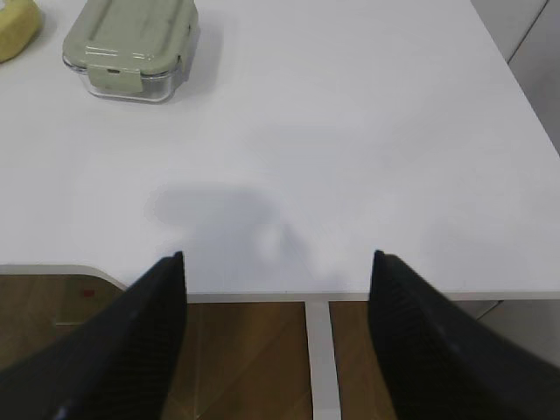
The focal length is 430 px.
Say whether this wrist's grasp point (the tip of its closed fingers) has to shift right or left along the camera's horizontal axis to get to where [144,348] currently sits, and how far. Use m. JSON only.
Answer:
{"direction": "left", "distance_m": 0.027}

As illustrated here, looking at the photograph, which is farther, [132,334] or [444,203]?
[444,203]

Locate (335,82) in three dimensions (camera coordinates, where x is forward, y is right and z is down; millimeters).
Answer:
(474, 59, -122)

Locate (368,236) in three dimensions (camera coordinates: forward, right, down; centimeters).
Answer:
(36.2, 7.3, 3.6)

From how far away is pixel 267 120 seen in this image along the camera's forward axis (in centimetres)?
42.9

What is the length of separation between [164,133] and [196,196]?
8.0 cm

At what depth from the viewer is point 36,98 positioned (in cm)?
41.4

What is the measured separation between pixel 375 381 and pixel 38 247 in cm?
101.8

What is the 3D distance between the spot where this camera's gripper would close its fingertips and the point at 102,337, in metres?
0.053

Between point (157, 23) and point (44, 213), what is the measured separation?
20.1 centimetres

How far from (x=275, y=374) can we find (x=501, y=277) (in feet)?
2.885

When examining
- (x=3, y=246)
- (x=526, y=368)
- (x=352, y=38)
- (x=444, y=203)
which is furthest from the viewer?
(x=352, y=38)

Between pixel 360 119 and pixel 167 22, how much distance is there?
210mm

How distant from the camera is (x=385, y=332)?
10.9 cm

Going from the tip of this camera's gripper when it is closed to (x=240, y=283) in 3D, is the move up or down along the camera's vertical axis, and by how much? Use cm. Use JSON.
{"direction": "down", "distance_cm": 4.3}

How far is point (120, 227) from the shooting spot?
343 millimetres

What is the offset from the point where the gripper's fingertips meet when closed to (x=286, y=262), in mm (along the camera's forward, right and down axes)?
(219, 5, 29)

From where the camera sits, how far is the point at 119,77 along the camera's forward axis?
0.380 meters

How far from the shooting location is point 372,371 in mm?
1146

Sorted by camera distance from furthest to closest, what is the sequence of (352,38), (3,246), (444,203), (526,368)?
1. (352,38)
2. (444,203)
3. (3,246)
4. (526,368)

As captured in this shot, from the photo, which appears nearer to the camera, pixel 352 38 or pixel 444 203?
pixel 444 203

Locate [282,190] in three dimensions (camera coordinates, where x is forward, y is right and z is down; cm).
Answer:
(38.1, 0.0, -0.3)

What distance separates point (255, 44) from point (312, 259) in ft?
0.920

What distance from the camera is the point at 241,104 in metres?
0.439

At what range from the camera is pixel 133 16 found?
0.409 m

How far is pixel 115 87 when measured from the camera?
38.9 cm
